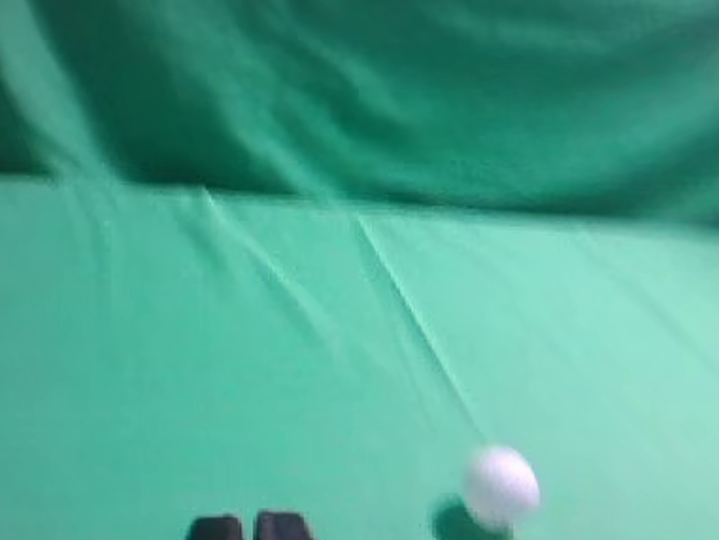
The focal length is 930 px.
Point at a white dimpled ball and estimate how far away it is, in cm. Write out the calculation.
Position in the image: (499, 480)
Edges: (474, 457), (521, 516)
Size in the image = sqrt((521 - 474)^2 + (516 - 457)^2) = 75 px
Physical size: about 3.9 cm
Depth = focal length * physical size / size in the image = 930 * 3.9 / 75 = 48.4 cm
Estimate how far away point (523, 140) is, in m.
0.836
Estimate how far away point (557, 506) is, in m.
0.531
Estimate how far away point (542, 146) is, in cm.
84.2
